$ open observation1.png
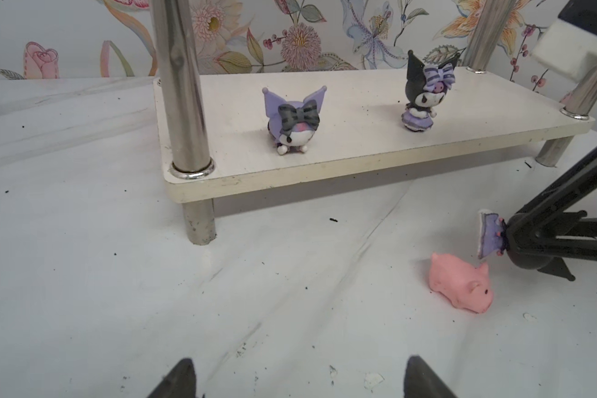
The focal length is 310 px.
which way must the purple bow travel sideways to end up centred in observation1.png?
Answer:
left
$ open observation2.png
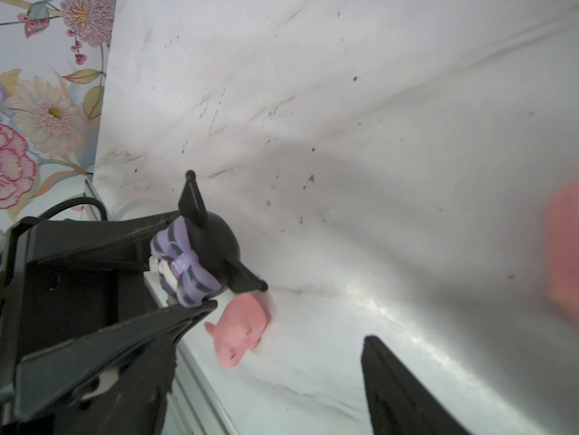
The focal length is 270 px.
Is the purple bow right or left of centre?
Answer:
left
